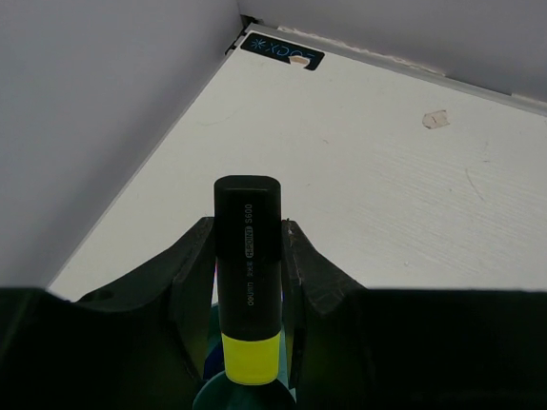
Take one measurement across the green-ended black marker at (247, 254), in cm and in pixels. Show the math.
Real size ≈ 8.3 cm
Endpoints: (247, 176), (247, 383)
Size in pixels = 383 − 176 = 207 px
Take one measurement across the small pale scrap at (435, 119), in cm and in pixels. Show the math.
Real size ≈ 2.8 cm
Endpoints: (422, 123), (446, 117)
Size in pixels = √((446 − 422)² + (123 − 117)²) = 25 px
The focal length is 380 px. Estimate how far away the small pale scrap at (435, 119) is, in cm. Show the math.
Distance from the camera = focal length × real size / size in pixels = 380 × 2.8 / 25 = 42.6 cm
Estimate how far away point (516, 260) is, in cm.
32.8
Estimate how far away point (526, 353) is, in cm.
3.0
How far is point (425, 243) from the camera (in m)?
0.345
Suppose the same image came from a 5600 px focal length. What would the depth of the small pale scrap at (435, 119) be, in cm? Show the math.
Distance from the camera = focal length × real size / size in pixels = 5600 × 2.8 / 25 = 627.2 cm
